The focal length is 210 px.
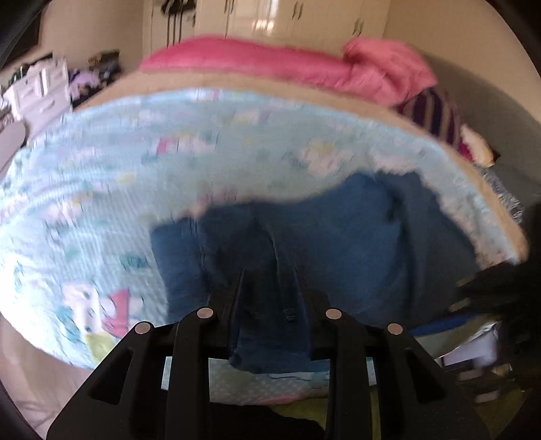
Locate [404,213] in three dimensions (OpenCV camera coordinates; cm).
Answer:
(19.0, -1.3, 24.7)

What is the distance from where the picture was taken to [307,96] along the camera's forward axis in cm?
58.0

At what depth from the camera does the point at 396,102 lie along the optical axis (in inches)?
30.71

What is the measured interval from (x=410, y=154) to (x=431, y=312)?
435 mm

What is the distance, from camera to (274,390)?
128mm

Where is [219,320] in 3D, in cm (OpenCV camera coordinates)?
(-1.9, 3.9, 7.5)

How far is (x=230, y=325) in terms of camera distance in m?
0.073

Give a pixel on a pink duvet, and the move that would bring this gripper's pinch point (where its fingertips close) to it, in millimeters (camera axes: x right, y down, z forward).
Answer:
(287, 64), offset (83, -715, 573)

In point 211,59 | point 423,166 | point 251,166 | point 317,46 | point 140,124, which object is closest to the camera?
point 251,166

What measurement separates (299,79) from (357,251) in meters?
0.820

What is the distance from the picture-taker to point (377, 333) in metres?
0.068

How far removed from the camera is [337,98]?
0.643m

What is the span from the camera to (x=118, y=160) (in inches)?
10.18

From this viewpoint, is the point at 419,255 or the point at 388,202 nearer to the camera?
the point at 419,255

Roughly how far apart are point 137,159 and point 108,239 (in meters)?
0.154

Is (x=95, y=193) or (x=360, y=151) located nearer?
(x=95, y=193)

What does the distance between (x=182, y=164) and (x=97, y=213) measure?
0.138m

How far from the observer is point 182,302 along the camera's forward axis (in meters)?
0.135

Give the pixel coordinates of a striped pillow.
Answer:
(436, 115)

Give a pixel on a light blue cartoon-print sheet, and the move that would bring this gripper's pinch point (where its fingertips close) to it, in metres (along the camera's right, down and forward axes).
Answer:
(101, 190), offset (-0.231, -0.080, 0.086)
